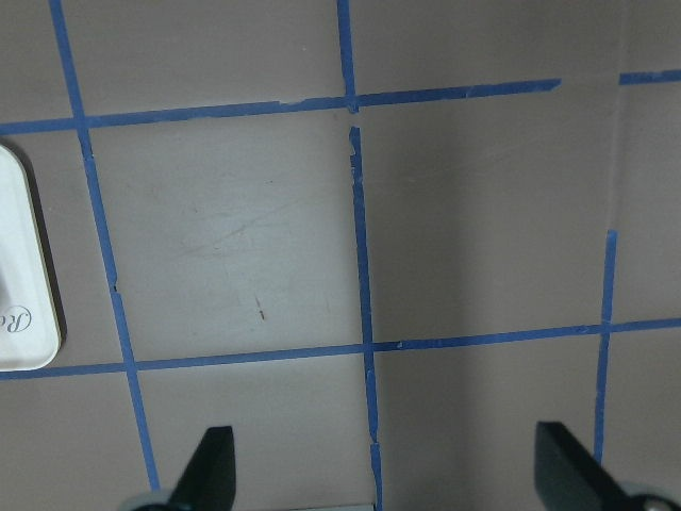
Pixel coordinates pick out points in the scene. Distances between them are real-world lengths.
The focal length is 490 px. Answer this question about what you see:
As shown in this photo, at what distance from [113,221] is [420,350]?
1.060 feet

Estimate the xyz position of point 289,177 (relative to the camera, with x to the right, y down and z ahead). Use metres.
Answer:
(-0.049, -0.073, 0.452)

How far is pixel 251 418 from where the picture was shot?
52.0cm

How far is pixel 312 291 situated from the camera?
48.3cm

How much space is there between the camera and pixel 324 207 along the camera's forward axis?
18.15 inches

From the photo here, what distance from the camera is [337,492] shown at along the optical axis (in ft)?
1.797

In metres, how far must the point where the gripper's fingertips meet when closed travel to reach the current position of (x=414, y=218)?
0.324

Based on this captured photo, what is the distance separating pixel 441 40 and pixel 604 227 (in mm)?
234

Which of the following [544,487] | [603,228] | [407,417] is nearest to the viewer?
[544,487]

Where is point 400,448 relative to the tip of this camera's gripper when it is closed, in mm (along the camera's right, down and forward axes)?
(49, 150, 374)

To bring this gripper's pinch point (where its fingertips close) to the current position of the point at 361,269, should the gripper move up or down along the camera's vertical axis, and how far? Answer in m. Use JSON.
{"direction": "up", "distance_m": 0.045}

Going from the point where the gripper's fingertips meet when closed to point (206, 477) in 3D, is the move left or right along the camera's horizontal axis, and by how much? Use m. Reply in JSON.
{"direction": "left", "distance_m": 0.045}

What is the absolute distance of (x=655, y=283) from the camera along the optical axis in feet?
1.605

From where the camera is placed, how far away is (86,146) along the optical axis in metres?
0.441

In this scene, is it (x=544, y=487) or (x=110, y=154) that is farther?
(x=110, y=154)

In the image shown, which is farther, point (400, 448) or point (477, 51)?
point (400, 448)

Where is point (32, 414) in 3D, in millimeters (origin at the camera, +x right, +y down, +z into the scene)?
(-324, 164, 513)

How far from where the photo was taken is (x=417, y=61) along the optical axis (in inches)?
16.84

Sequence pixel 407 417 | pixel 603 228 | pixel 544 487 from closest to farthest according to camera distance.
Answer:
pixel 544 487 < pixel 603 228 < pixel 407 417

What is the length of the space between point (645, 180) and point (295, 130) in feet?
1.079

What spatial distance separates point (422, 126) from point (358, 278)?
6.07 inches

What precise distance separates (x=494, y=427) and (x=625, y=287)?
197 mm

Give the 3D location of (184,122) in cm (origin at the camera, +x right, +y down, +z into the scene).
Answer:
(-14.1, -11.9, 43.7)

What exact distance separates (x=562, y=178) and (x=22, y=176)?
49.1 centimetres

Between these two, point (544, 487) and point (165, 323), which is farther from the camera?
point (165, 323)

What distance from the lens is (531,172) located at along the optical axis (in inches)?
17.97

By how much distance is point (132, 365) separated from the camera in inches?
19.70
